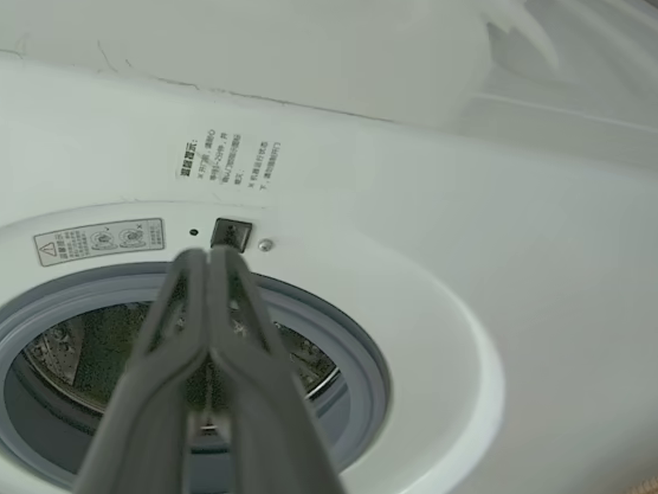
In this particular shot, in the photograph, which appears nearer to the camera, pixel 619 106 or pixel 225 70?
pixel 225 70

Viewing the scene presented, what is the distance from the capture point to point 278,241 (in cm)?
35.4

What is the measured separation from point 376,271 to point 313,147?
0.119 meters

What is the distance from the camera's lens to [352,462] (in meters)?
0.536

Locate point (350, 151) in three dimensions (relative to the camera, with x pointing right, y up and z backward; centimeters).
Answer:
(1.0, 4.8, -29.8)

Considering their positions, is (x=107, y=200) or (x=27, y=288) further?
(x=27, y=288)

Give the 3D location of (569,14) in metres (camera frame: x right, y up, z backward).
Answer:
(0.222, 0.219, -0.597)

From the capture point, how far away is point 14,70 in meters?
0.240

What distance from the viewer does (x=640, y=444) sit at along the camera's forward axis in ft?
1.757

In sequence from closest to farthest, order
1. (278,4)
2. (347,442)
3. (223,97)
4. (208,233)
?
(223,97) → (208,233) → (278,4) → (347,442)

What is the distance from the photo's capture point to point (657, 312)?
1.372ft

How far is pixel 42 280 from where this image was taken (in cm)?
35.0

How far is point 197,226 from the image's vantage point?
338 mm

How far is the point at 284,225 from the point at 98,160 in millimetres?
116

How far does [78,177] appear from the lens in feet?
0.921

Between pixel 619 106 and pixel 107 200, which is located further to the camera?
pixel 619 106

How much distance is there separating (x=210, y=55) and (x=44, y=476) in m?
0.439

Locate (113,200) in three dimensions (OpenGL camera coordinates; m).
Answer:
(-0.114, 0.025, -0.294)

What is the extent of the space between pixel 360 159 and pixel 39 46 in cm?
16.4

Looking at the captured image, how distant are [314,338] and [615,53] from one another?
338 millimetres

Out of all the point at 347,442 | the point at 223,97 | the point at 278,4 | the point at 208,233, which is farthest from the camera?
the point at 347,442

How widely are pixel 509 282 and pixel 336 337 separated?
116 mm

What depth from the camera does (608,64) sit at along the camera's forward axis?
0.486 m
